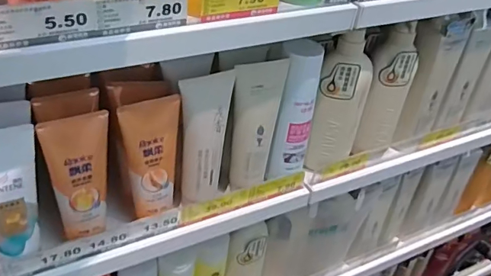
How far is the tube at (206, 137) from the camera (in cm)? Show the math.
Opposite edges: (206, 75), (209, 200)
True span ≈ 15.8 cm
Span in the image = √((209 - 206)² + (200 - 75)²) = 125 px
Focal length ≈ 460 px
Distance = focal length · true span / span in the image = 460 · 15.8 / 125 = 58.1 cm
